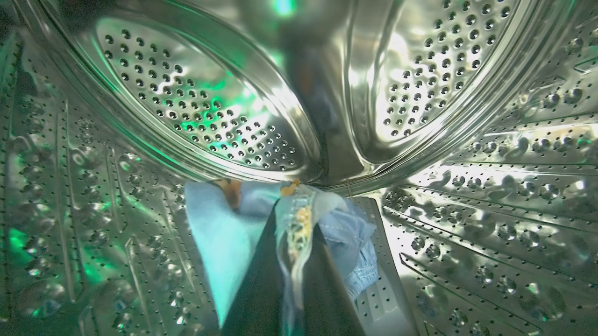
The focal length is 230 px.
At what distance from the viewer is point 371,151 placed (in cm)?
25.4

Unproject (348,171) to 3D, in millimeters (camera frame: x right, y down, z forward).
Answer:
(58, 10, 269)

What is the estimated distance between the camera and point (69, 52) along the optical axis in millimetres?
190

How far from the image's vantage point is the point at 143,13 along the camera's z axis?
17.8 centimetres

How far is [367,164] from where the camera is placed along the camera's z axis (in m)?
0.263

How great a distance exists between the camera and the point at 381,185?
0.907 ft

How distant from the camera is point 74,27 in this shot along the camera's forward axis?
178 millimetres

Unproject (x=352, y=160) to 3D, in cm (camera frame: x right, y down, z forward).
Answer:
(6.1, -0.4, 26.1)

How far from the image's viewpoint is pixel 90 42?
0.615 feet

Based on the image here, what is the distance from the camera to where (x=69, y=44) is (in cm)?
18.5

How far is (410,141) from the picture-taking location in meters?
0.250
